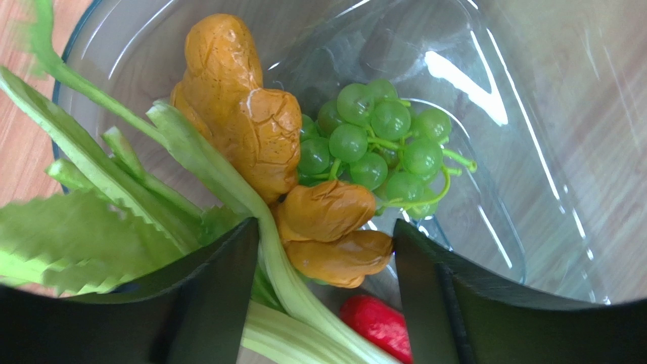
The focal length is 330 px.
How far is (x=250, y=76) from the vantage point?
0.13m

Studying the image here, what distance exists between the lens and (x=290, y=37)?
18.5 centimetres

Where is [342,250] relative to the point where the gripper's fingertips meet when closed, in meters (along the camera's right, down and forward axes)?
(0.007, 0.008, -0.013)

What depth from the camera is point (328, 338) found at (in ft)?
0.49

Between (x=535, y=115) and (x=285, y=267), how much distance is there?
0.18 metres

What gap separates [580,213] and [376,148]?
165 millimetres

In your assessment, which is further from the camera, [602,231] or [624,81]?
[602,231]

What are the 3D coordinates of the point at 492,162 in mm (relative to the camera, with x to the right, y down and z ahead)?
(105, -15, 209)

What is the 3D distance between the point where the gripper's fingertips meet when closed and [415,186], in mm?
47

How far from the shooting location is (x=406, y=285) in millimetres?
123

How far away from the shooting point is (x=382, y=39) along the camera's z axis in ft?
0.61

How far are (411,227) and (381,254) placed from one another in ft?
0.06

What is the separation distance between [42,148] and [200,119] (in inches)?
5.05

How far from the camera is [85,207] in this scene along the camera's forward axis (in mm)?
111

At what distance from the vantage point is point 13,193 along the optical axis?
0.656 ft

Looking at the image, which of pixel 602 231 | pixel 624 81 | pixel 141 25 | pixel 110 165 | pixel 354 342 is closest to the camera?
pixel 110 165

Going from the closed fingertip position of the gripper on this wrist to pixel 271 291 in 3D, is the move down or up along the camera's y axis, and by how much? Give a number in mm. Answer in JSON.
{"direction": "down", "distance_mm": 28}

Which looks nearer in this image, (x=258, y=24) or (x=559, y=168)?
(x=258, y=24)

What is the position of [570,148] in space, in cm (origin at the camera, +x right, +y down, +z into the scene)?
(15.7, -2.4, 20.9)

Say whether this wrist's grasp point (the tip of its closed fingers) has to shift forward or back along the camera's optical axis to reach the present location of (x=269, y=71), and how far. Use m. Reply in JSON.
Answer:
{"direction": "forward", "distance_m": 0.040}

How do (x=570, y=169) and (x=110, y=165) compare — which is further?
(x=570, y=169)

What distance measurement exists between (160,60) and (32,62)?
2.80 inches

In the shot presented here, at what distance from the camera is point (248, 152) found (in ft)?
0.44

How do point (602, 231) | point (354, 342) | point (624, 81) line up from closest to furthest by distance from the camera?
1. point (354, 342)
2. point (624, 81)
3. point (602, 231)

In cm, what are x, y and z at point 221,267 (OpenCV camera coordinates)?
(-3.1, 2.4, 9.6)

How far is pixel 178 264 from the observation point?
91 millimetres

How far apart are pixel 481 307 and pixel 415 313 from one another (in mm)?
50
